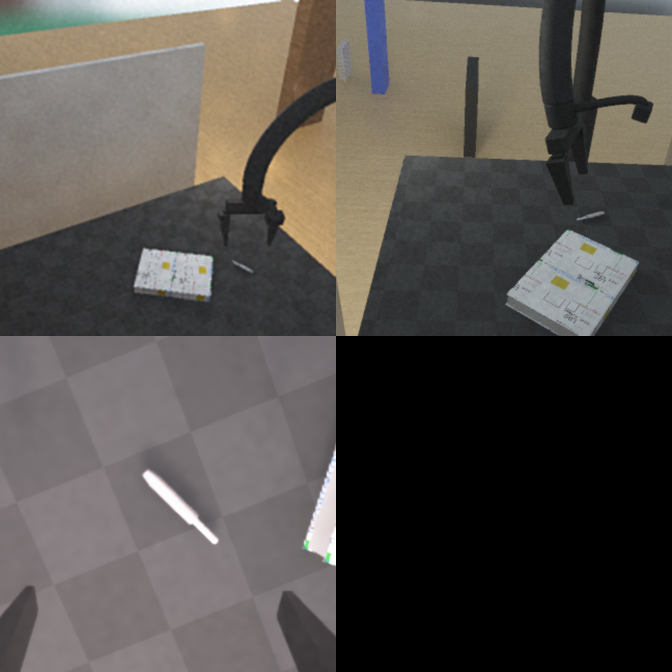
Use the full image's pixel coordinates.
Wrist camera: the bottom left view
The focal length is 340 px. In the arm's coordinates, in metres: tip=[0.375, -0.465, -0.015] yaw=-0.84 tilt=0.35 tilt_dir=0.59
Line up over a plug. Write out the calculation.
Plug: at (177, 503)
Spot straight below the gripper: (149, 564)
Gap right in the image ≈ 0.014 m
Gap up in the image ≈ 0.036 m
Image right, in the arm's axes = (cos(yaw), sin(yaw)) = (cos(-0.84), sin(-0.84)) = (0.667, -0.745)
Image up, in the arm's axes = (-sin(yaw), cos(yaw)) = (0.745, 0.667)
Move = gap right × image right + gap up × image up = 0.014 × (0.667, -0.745) + 0.036 × (0.745, 0.667) = (0.036, 0.014) m
New position = tip + move = (0.375, -0.465) + (0.036, 0.014) = (0.411, -0.451) m
Distance to move = √(0.036² + 0.014²) = 0.039 m
Lined up before moving (within 0.02 m)? 0.039 ≥ 0.02, so no
